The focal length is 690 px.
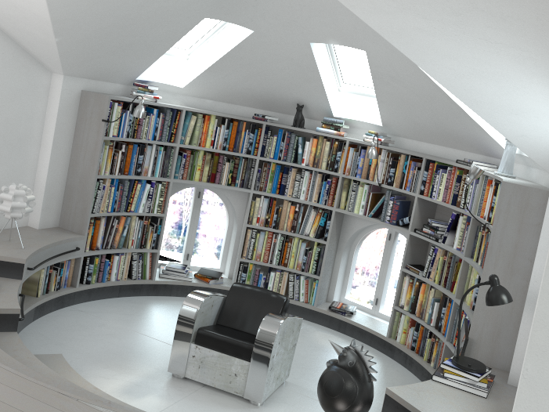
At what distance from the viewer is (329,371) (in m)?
4.00

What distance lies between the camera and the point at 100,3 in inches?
204

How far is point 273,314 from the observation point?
5572 millimetres

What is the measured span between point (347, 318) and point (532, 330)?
488 centimetres

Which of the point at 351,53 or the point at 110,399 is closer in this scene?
the point at 110,399

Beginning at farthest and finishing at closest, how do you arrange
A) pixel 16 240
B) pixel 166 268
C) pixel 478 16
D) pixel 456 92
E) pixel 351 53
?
1. pixel 351 53
2. pixel 166 268
3. pixel 16 240
4. pixel 456 92
5. pixel 478 16

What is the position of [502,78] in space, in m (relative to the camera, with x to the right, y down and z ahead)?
(1.23, -0.69, 3.69)

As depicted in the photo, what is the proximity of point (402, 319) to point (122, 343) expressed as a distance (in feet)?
8.96

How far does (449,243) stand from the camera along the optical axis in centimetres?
659

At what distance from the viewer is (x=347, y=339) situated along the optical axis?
7.38 metres

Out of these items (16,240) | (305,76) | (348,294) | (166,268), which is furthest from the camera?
(348,294)

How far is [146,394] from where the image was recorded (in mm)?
5301

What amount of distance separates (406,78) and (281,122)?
1.92m

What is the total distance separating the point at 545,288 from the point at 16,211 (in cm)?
448

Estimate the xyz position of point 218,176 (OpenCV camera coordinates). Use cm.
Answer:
(-62, -32, 763)

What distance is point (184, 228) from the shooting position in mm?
25047

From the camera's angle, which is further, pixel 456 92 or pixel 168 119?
pixel 168 119

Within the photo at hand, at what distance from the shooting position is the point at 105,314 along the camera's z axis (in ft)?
22.2

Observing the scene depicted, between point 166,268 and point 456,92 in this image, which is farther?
point 166,268

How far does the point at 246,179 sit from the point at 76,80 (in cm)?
214

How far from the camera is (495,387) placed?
4.81 metres

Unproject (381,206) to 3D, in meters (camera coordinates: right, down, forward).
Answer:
(1.13, 0.00, 7.32)

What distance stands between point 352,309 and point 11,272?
3.63 metres
